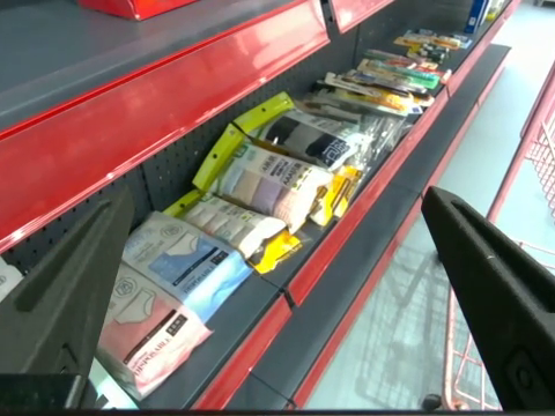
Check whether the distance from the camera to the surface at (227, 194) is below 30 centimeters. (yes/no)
No
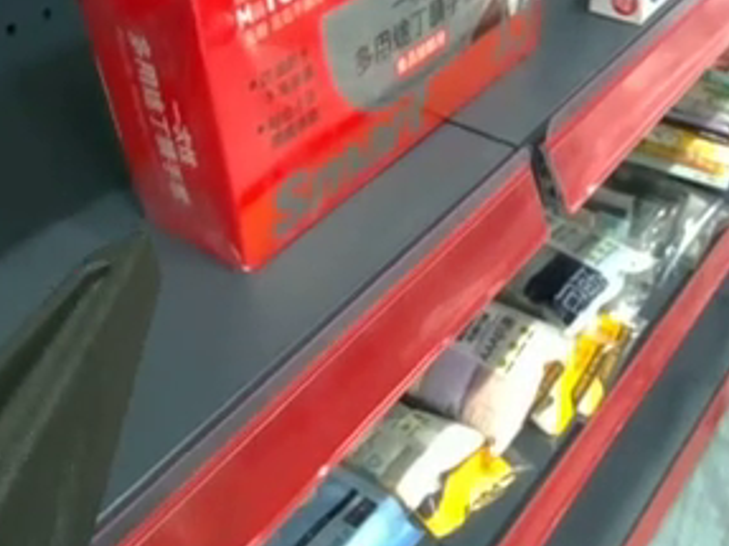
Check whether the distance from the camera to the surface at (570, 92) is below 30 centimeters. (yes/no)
No
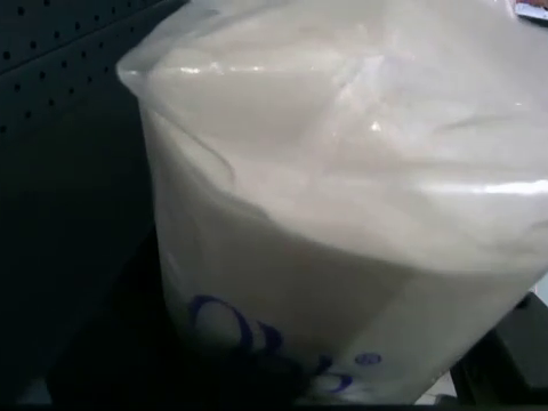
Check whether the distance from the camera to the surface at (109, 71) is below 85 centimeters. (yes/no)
Yes
